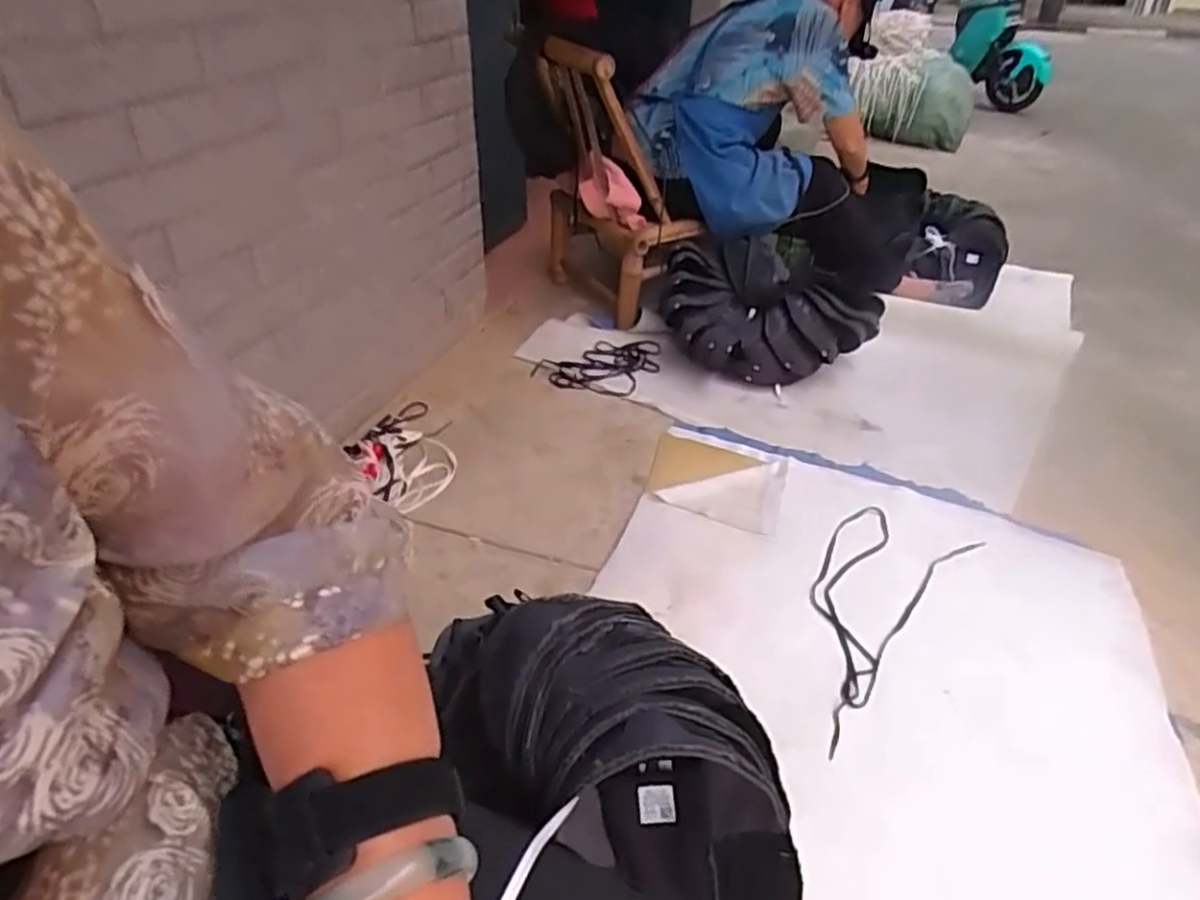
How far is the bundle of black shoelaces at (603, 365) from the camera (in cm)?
154.9
